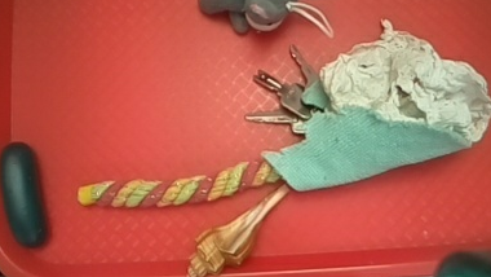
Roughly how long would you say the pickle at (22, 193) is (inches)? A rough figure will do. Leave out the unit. 3
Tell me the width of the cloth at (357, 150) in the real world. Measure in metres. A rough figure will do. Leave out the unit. 0.05
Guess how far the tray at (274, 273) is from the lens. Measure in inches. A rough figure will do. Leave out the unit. 11
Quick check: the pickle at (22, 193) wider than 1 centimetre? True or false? True.
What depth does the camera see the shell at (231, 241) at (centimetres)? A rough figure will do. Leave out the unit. 28
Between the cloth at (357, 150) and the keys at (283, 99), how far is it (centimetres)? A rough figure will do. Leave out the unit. 6
